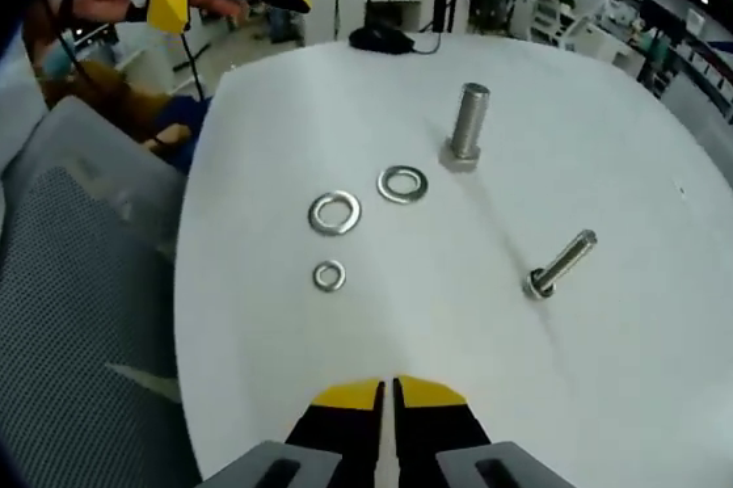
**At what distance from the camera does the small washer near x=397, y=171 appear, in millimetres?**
about 203 millimetres

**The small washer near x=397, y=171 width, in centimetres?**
about 3.5 centimetres

